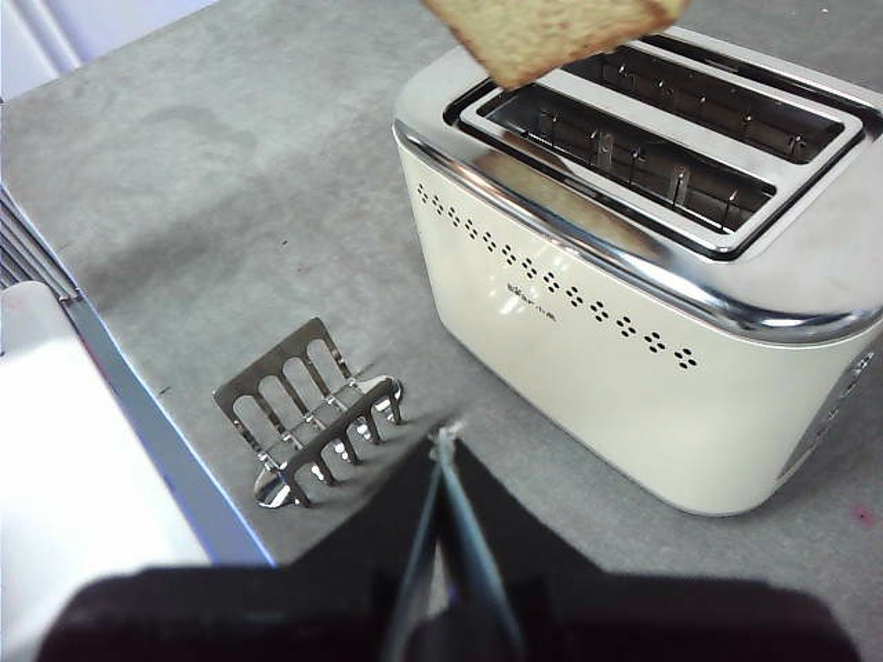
[request] Which ways, and how much each, should the gripper shift so its fingertips land on the toaster? Reply in plain English.
[reply] 78 millimetres to the right, 22 millimetres up and 124 millimetres forward in the hand's frame.
[request] how far left or right do the fingers have to go to be in line with the bread seen at [519, 37]
Tell me briefly.
[reply] 25 millimetres to the right, roughly.
[request] Using the camera on my hand, how far up or down is the bread seen at [519, 37] from where I point? Tell me briefly.
[reply] Target offset 89 millimetres up.
[request] How far in front of the end effector tip, along its axis, is the bread seen at [519, 37]? Tell me briefly.
[reply] Around 133 millimetres forward.
